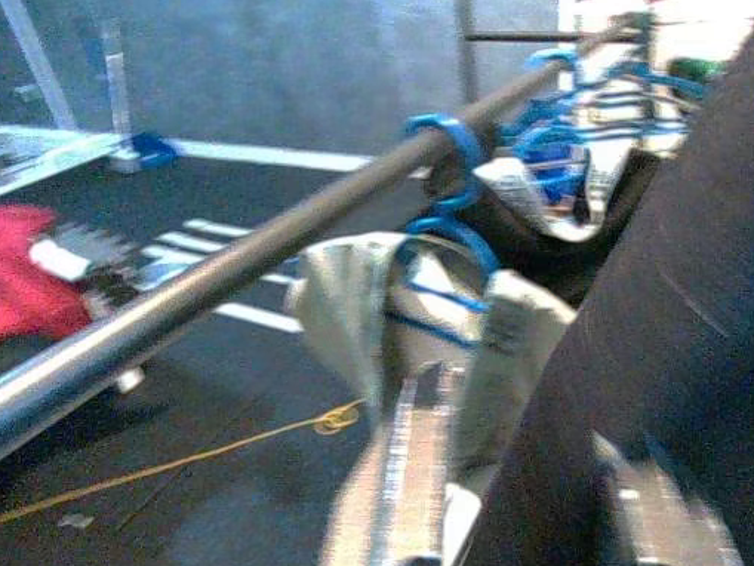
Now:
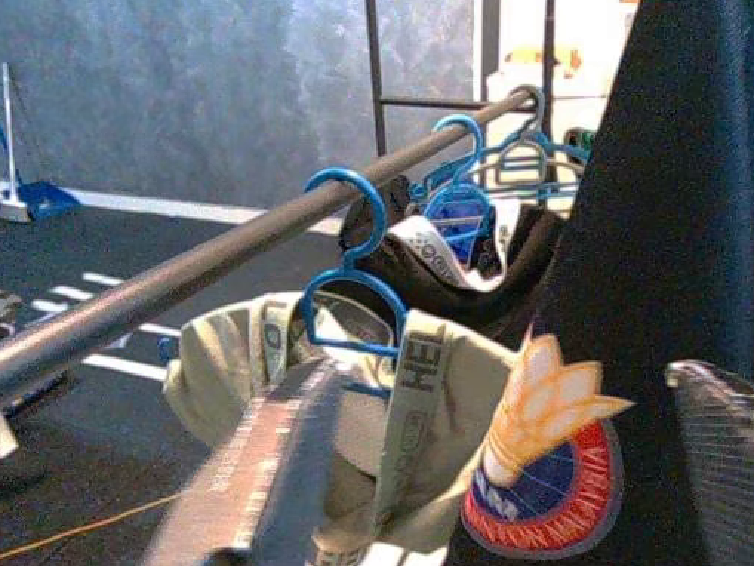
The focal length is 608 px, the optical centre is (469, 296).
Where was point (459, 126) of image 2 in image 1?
[555, 63]
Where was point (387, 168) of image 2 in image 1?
[481, 111]
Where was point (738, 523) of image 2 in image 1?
on the gripper
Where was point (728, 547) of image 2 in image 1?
on the gripper
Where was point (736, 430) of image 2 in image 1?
on the gripper
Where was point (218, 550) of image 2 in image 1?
on the gripper
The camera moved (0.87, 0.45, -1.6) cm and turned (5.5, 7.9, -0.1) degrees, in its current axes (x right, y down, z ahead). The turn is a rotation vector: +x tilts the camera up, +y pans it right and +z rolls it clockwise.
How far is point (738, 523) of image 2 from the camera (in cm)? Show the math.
Same point in image 1: it moves with the camera, so can't triangulate
Estimated depth ≈ 8.6 cm
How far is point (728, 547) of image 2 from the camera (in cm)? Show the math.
Same point in image 1: it moves with the camera, so can't triangulate
Estimated depth ≈ 8.9 cm
